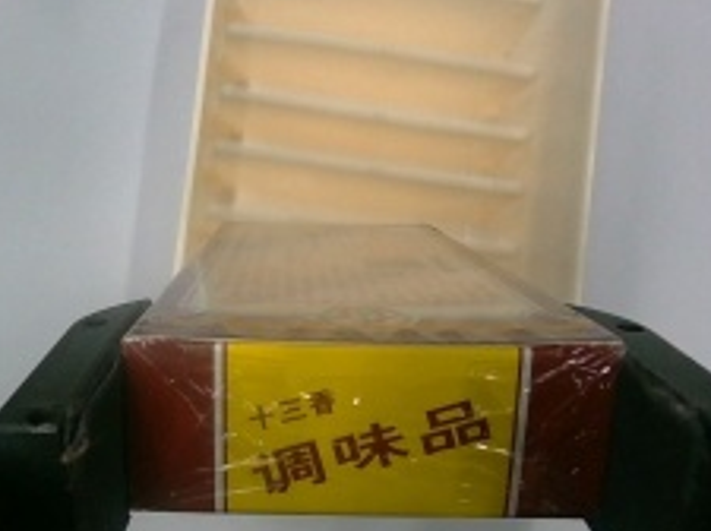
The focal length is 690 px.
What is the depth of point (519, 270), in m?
0.270
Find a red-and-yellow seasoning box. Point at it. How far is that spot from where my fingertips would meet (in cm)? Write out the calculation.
Where the fingertips would meet: at (337, 361), depth ≈ 11.2 cm
Red-and-yellow seasoning box: at (361, 380), depth ≈ 7.1 cm
Forward = object depth − fingertip depth = 7.1 − 11.2 = -4.1 cm
Right of the fingertips ≈ -0.1 cm
Down from the fingertips ≈ 0.0 cm
Straight-line distance = √(forward² + right² + down²) = √((-4.1)² + (-0.1)² + 0.0²) = 4.1 cm
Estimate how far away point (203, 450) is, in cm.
7.4
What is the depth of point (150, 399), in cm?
7.3
